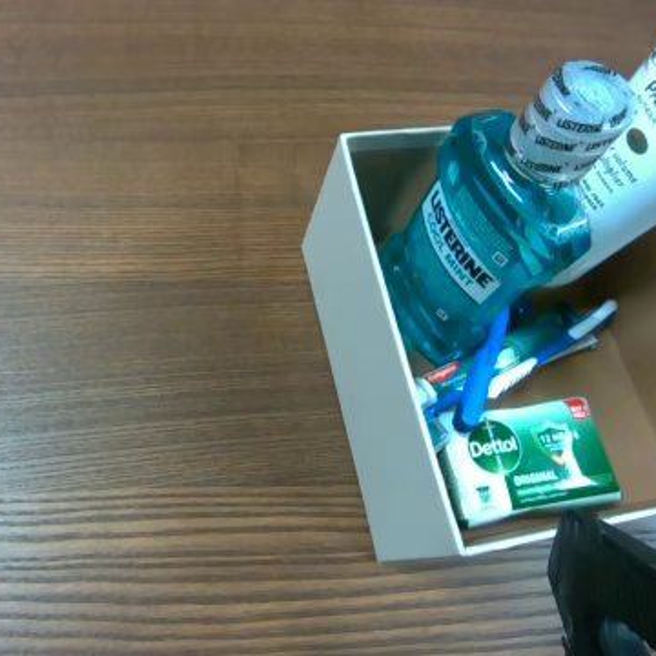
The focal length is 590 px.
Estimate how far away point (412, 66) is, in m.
0.436
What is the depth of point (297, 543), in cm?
29.4
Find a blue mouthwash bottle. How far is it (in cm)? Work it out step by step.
Pixel: (494, 235)
Edge pixels: (437, 167), (584, 252)
Size in pixels = sqrt((584 - 437)^2 + (252 - 167)^2) = 170 px
True size: about 7.1 cm
Depth = focal length * true size / size in pixels = 590 * 7.1 / 170 = 24.6 cm
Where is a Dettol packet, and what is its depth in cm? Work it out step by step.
Pixel: (527, 465)
Edge pixels: (517, 409), (535, 511)
Size in pixels = sqrt((535 - 517)^2 + (511 - 409)^2) = 104 px
True size: about 5.1 cm
Depth = focal length * true size / size in pixels = 590 * 5.1 / 104 = 28.9 cm
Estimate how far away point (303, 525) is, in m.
0.298
